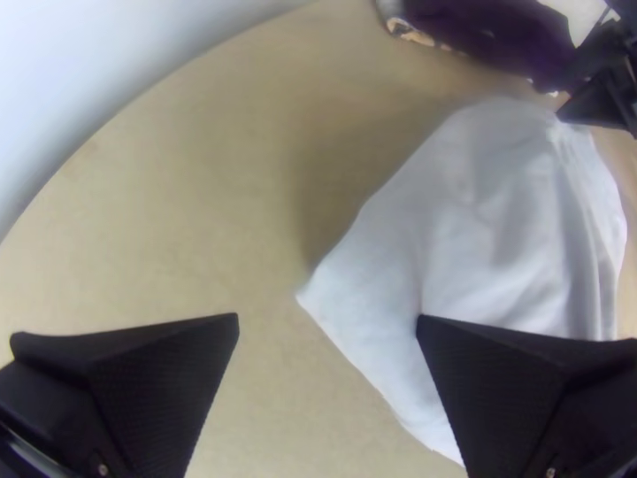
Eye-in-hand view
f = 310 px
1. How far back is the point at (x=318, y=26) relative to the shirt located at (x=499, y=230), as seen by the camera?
Approximately 17.3cm.
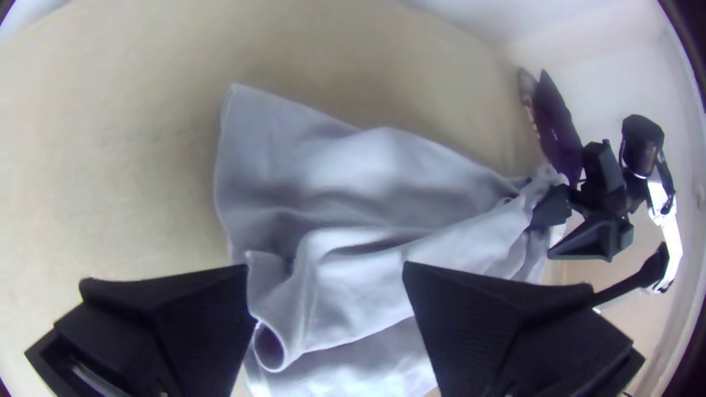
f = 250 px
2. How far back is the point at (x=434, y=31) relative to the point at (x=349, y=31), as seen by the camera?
Approximately 5.6cm.
